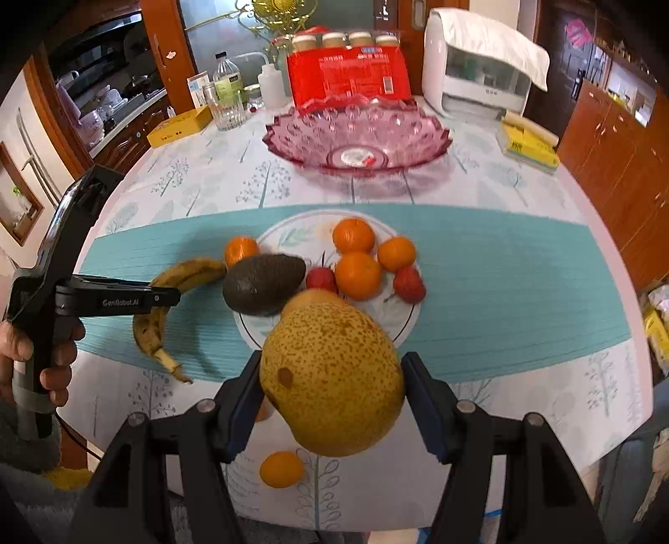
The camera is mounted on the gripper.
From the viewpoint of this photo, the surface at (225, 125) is 0.480 m away.
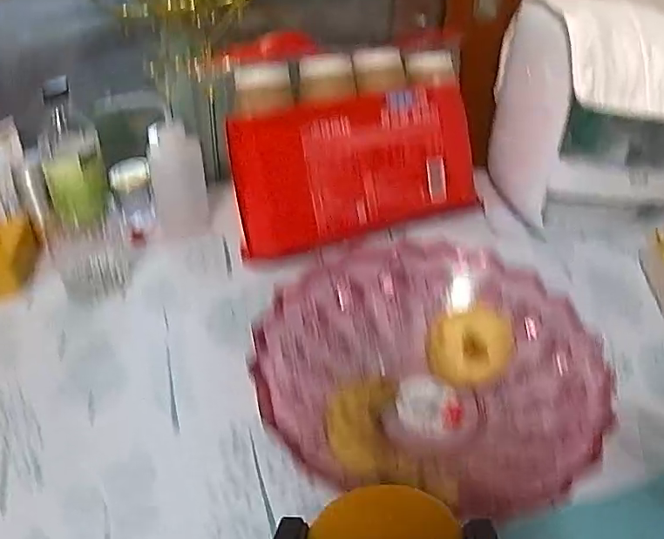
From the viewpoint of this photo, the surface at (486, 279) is 0.477 m away.
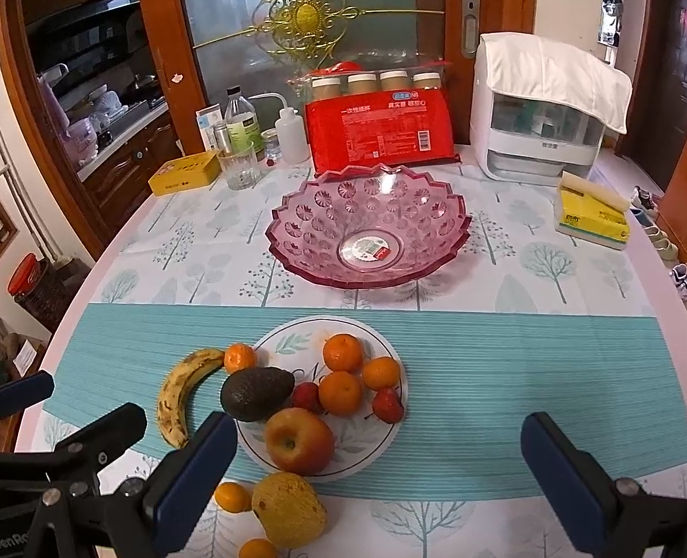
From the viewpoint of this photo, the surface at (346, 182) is 0.548 m away.
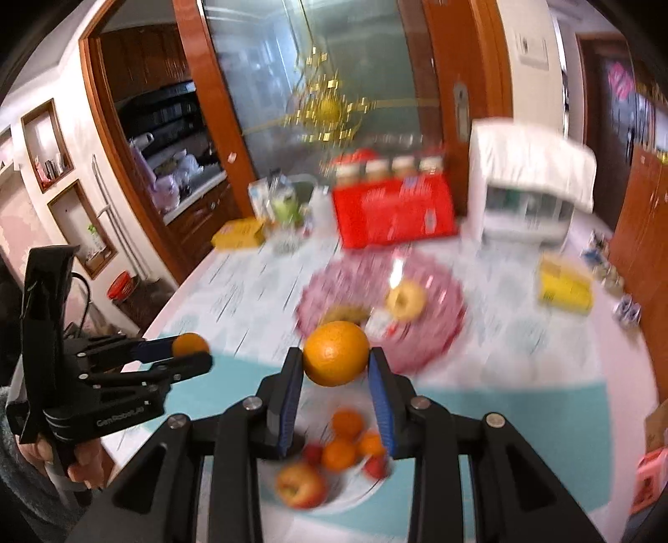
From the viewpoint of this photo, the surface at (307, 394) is 0.380 m away.
